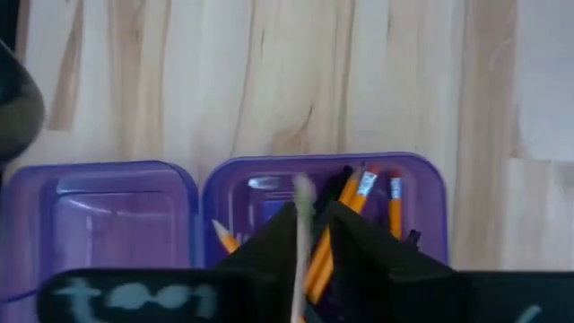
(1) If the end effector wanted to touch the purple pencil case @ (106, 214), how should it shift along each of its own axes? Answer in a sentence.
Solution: It's 13.9 cm left, 4.7 cm down and 8.1 cm forward.
